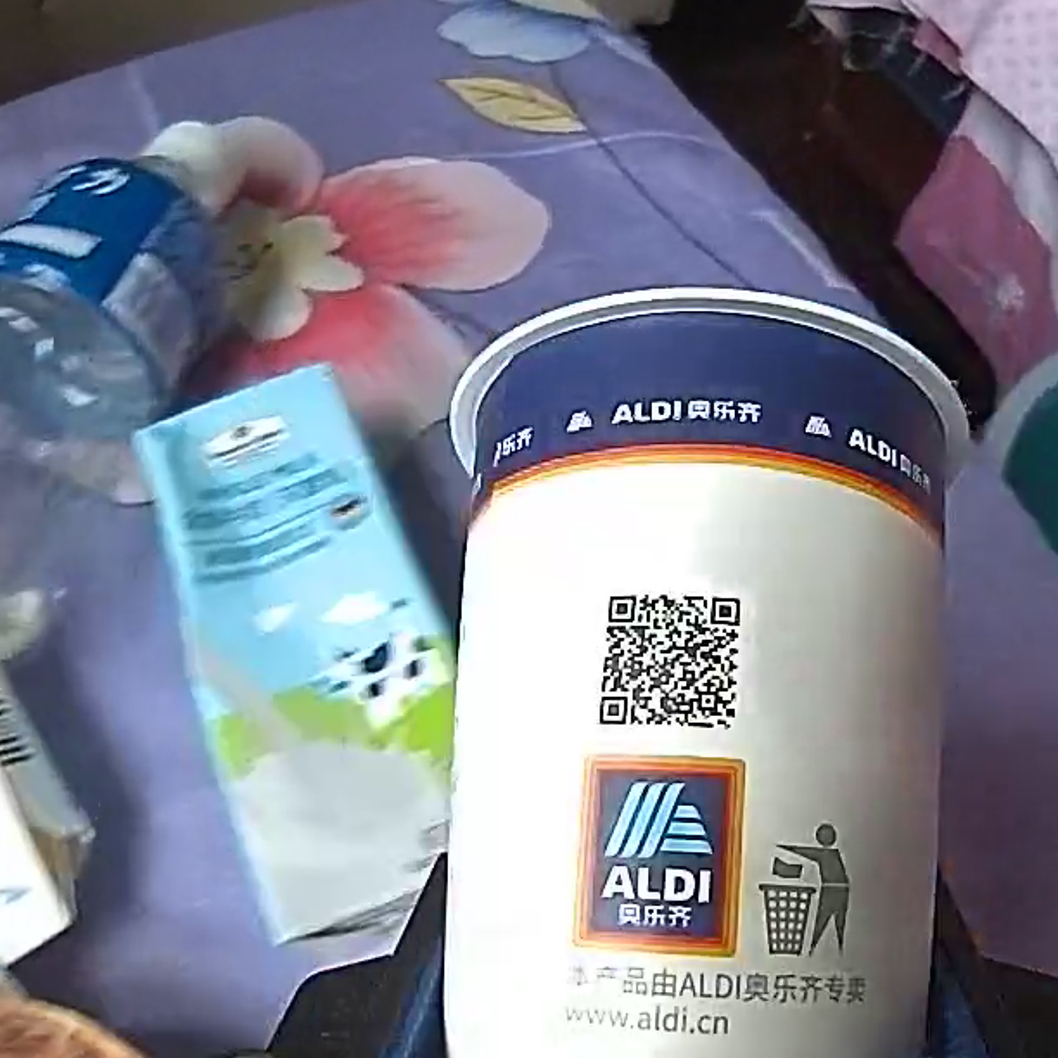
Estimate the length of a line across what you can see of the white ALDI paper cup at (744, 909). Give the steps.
Real span ≈ 4.4 cm
Edges: (448, 906), (931, 911)
Span in the image = √((931 − 448)² + (911 − 906)²) = 483 px
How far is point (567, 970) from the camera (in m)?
0.084
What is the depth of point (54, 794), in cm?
18.5
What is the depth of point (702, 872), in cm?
8.4
